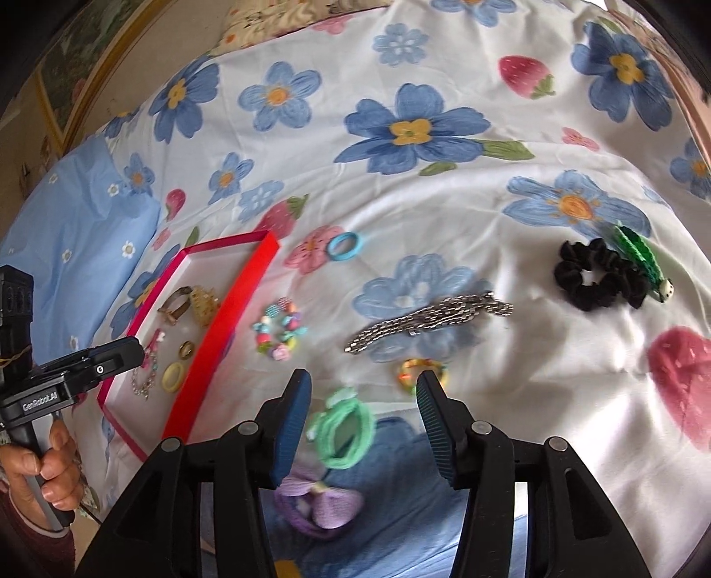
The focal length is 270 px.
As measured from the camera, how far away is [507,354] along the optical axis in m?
0.158

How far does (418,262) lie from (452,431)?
18.3cm

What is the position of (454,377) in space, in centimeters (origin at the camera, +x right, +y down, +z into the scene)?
(5.8, 4.5, 16.0)

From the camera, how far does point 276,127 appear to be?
1.574ft

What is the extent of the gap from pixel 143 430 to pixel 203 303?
16.9 cm

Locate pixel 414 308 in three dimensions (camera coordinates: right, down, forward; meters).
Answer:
(0.042, 0.003, 0.212)

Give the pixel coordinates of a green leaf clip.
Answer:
(640, 258)

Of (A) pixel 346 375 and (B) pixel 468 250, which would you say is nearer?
(A) pixel 346 375

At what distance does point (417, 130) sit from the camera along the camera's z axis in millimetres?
416

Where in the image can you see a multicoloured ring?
(406, 375)

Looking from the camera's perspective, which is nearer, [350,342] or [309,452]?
[309,452]

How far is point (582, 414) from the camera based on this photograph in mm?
95

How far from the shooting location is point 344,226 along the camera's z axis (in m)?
0.313

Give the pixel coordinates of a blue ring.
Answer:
(345,246)

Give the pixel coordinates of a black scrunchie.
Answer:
(596, 278)

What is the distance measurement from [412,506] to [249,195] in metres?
0.571

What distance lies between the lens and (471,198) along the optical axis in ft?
0.889

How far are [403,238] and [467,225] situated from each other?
0.065 metres

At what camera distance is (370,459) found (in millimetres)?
136

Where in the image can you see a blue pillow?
(67, 240)

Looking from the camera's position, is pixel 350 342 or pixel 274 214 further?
pixel 274 214

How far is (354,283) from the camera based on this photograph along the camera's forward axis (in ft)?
0.822

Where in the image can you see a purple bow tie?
(320, 503)
